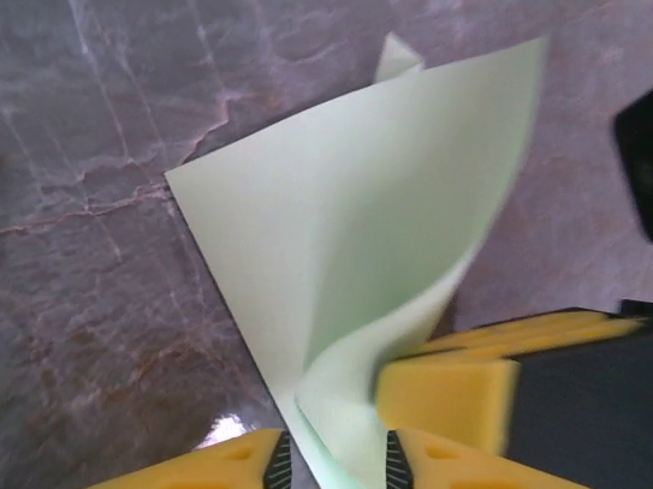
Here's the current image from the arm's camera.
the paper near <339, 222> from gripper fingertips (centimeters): 5
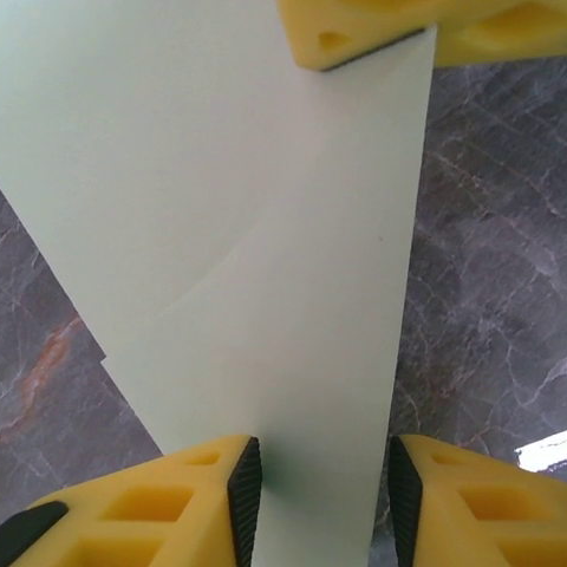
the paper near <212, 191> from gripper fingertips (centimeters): 6
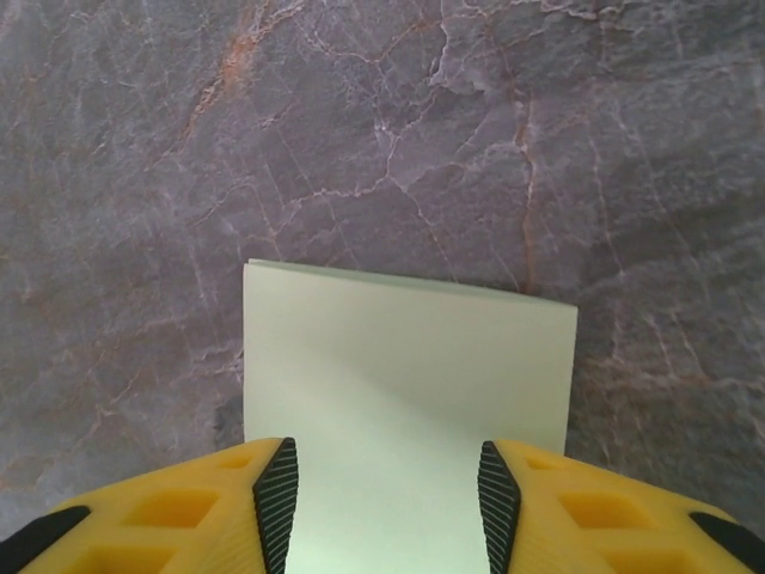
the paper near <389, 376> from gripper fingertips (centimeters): 3
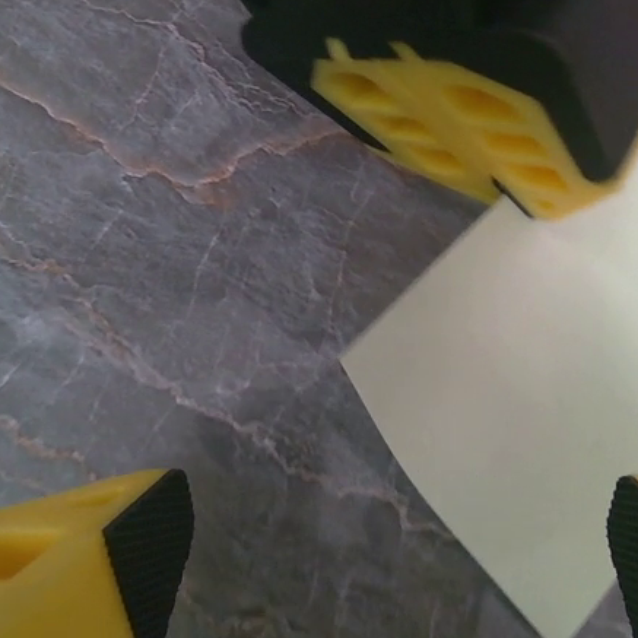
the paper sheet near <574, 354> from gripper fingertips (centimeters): 6
